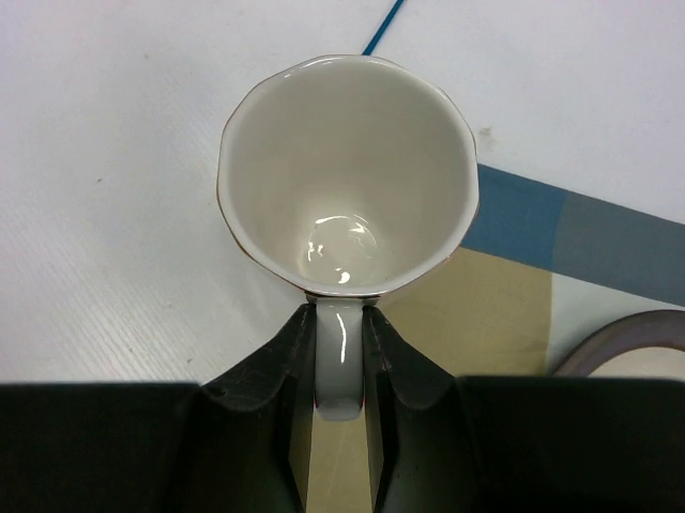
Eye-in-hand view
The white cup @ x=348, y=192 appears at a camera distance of eighteen centimetres.
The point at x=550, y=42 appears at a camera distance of thirty-four centimetres.
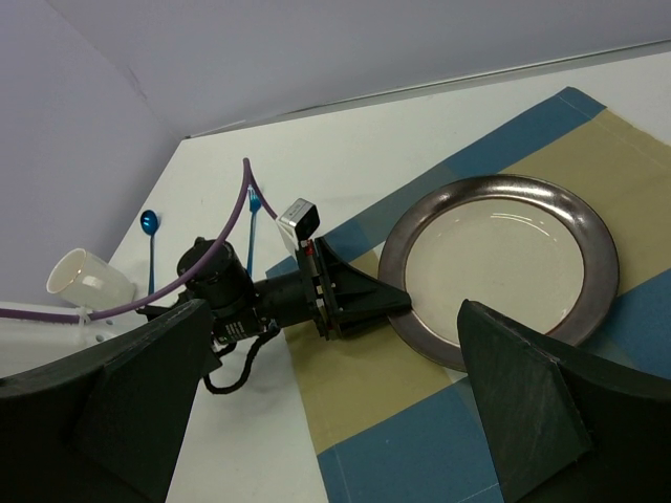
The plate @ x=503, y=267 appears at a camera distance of forty-two centimetres.
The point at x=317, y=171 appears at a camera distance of sixty-seven centimetres.
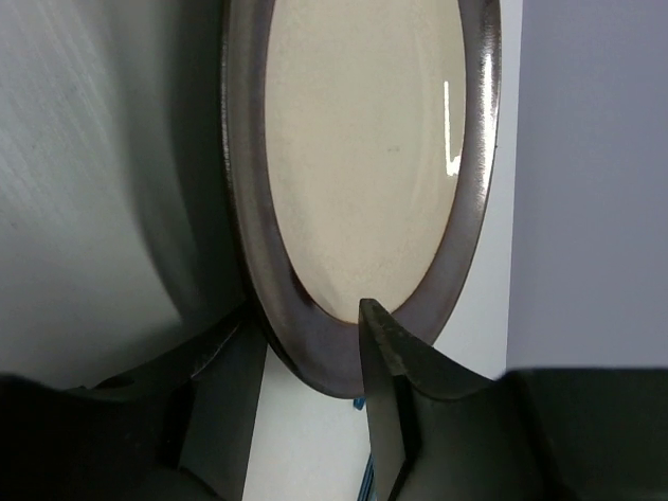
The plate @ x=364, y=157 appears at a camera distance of eighteen centimetres.
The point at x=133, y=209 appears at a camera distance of eleven centimetres.
